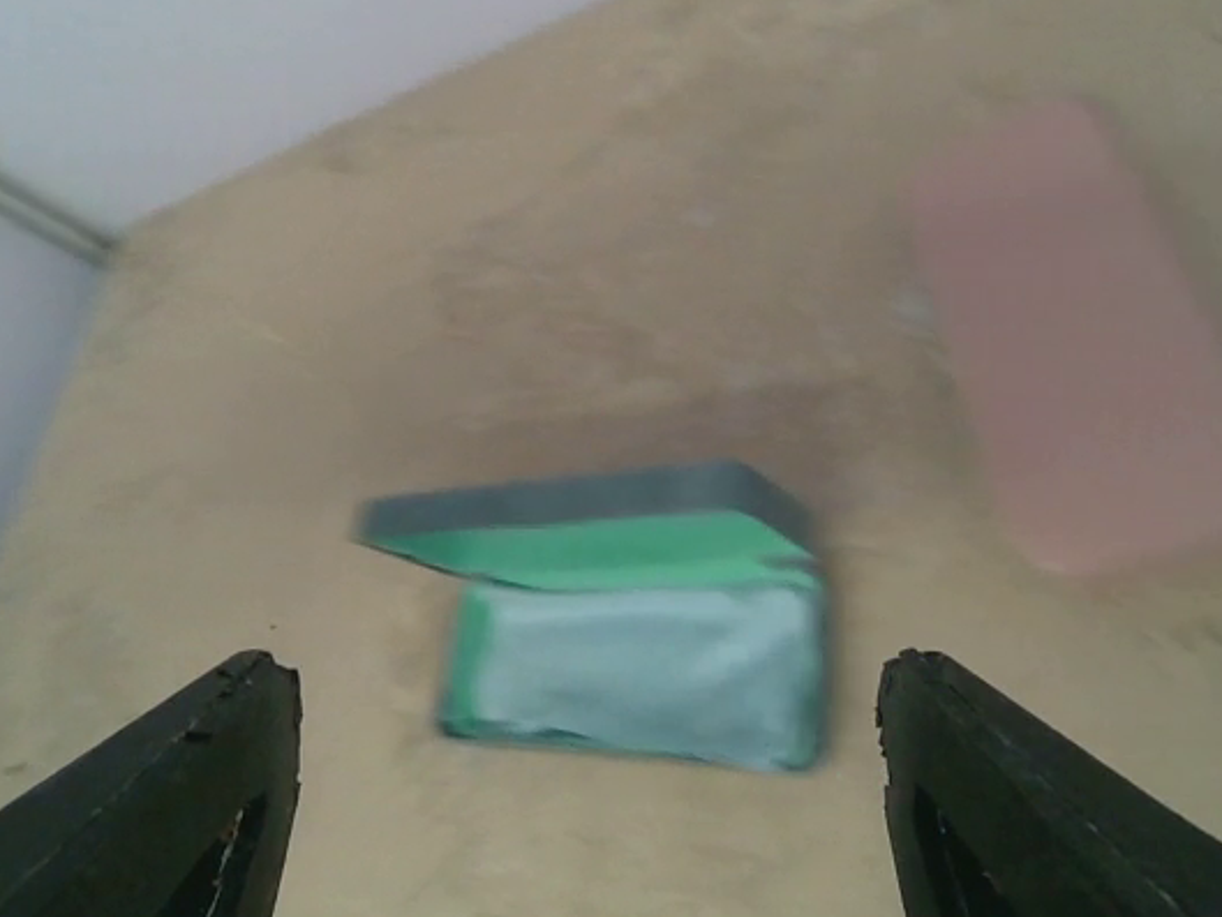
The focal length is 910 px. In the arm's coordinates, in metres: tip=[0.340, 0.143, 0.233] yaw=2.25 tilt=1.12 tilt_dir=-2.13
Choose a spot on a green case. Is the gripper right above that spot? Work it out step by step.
Green case: at (645, 606)
Where the gripper would land: (1025, 868)
Error right in the image ≈ -0.115 m
Error up in the image ≈ 0.094 m
Image right, in the arm's axes = (cos(yaw), sin(yaw)) = (cos(2.25), sin(2.25)) = (-0.628, 0.778)
Image up, in the arm's axes = (-sin(yaw), cos(yaw)) = (-0.778, -0.628)
Move = error right × image right + error up × image up = -0.115 × (-0.628, 0.778) + 0.094 × (-0.778, -0.628) = (-0.001, -0.149) m
Goal = tip + move = (0.340, 0.143) + (-0.001, -0.149) = (0.339, -0.006) m
Length of the move = √((-0.001)² + (-0.149)²) = 0.149 m
Lined up (within 0.02 m)? 0.149 ≥ 0.02, so no
